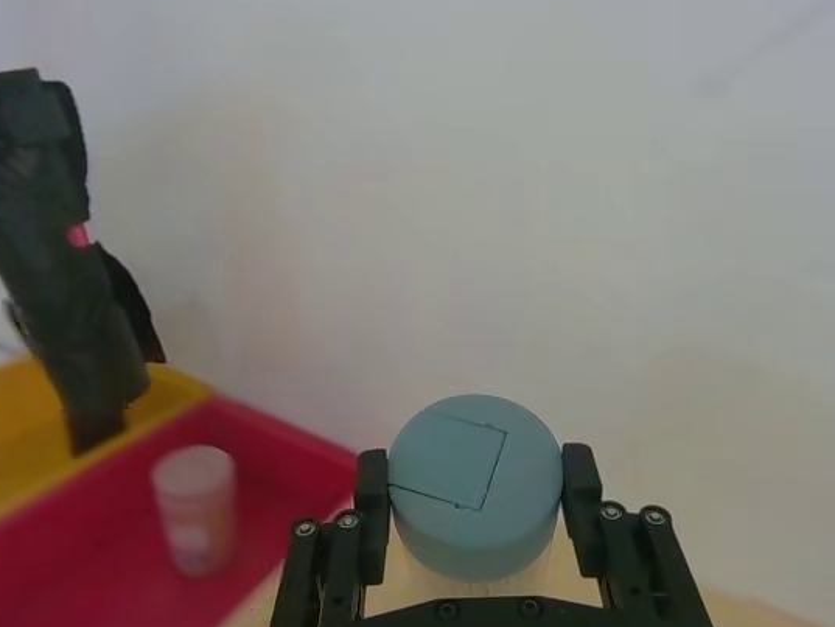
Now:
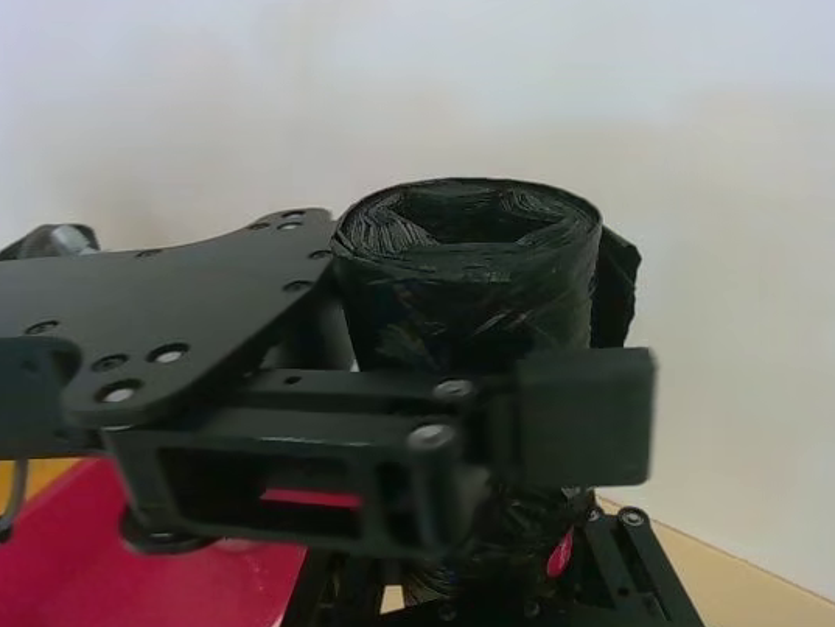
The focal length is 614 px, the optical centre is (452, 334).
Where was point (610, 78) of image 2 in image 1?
[533, 157]
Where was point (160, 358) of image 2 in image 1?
moved
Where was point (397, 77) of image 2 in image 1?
[378, 157]
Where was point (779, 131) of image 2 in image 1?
[645, 191]
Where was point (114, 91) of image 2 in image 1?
[134, 170]
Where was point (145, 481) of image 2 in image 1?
moved
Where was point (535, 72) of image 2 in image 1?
[481, 153]
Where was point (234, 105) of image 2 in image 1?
[241, 180]
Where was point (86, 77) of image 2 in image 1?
[111, 158]
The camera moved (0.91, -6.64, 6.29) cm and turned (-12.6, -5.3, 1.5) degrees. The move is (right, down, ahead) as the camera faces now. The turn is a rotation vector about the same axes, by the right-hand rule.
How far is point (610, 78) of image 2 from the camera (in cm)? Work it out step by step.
Match in image 1: (533, 157)
Lens distortion: small
Corrected for the turn = (533, 157) rotated by (12.6, 5.3, -1.5) degrees = (596, -10)
Disparity in y = -10 - 78 = -88 px
Pixels from centre = -10 - 334 = -344 px
Depth = (focal length * move down - pixels from centre * move ahead) / disparity = (614 * (-6.64) - (-344) * 6.29) / (-88) = (-4076.96 - (-2163.76)) / (-88) = -1913.2 / (-88) = 21.7 cm
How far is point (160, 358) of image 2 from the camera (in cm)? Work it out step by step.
Match in image 1: it moved, so can't triangulate
Depth by eye: about 8.8 cm
